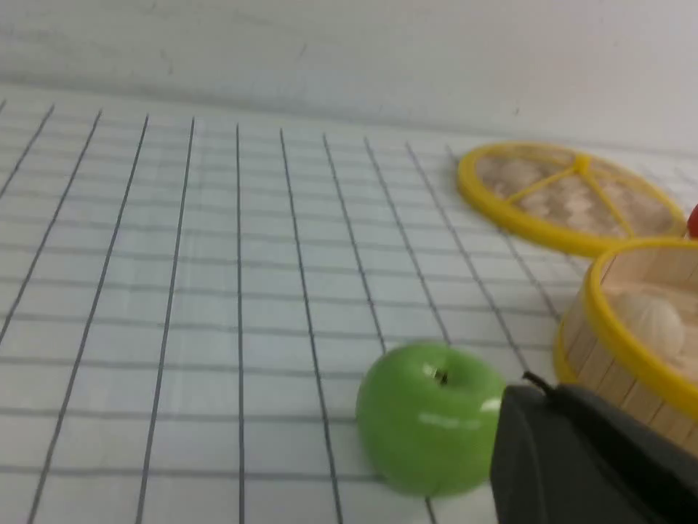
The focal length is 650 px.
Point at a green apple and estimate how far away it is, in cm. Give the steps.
Pixel: (427, 418)
Opposite edges: (413, 494), (440, 342)
Size in the image = √((440 − 413)² + (494 − 342)²) = 154 px
True size ≈ 7.7 cm
Depth = focal length × true size / size in the image = 650 × 7.7 / 154 = 32.5 cm
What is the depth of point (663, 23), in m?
0.723
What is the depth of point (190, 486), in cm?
32.3
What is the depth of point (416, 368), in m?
0.318
